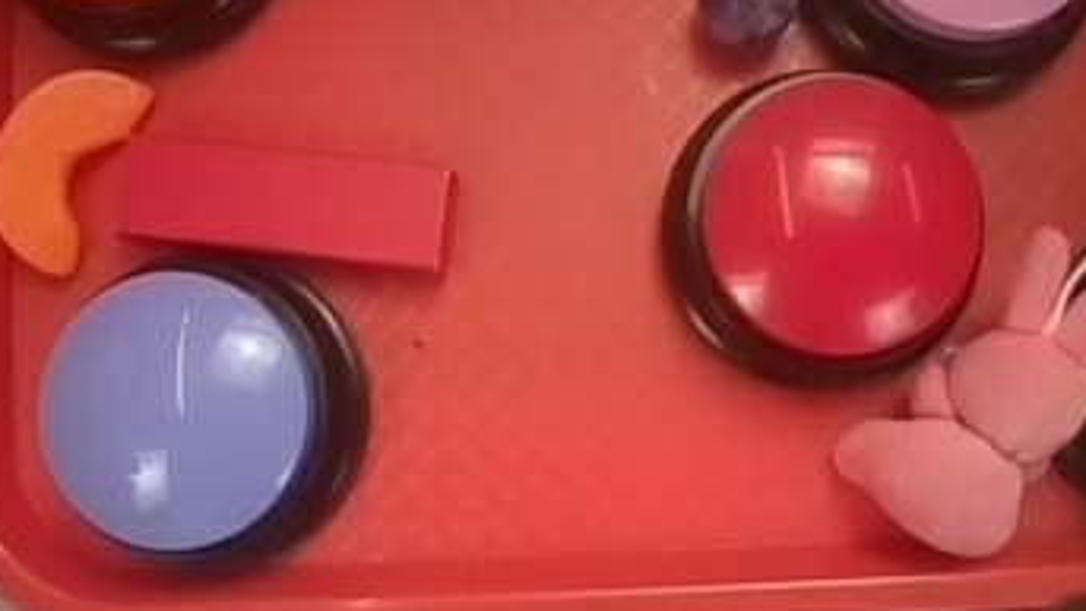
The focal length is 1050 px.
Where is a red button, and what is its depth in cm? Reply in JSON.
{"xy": [834, 216], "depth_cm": 26.6}
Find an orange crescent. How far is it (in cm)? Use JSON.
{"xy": [55, 163], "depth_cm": 28.1}
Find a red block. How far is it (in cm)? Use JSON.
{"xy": [283, 201], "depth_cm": 27.6}
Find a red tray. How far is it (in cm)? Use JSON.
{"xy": [498, 530], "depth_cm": 29.2}
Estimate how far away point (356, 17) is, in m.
0.297
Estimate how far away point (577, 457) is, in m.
0.293
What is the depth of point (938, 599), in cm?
28.3
